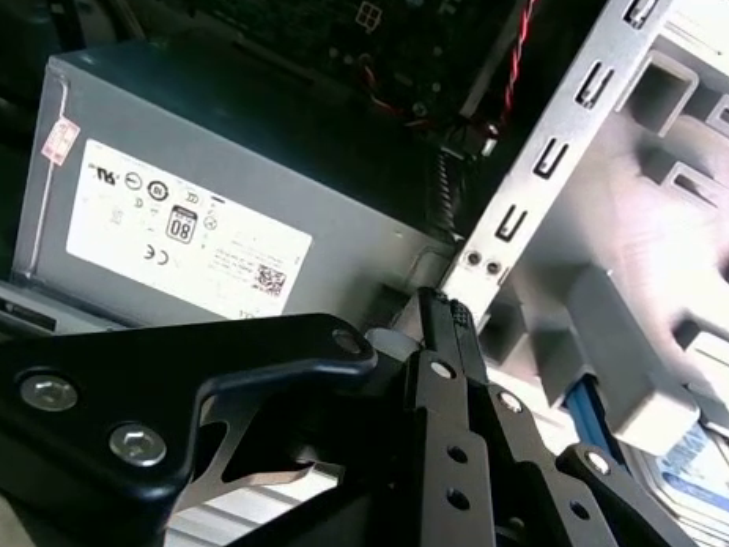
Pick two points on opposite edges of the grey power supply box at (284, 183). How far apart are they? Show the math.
Real span ≈ 14.5 cm
Endpoints: (29, 183), (425, 183)
Span in the image = 425 − 29 = 396 px
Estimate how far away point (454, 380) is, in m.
0.125
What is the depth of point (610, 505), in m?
0.109
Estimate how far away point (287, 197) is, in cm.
20.5
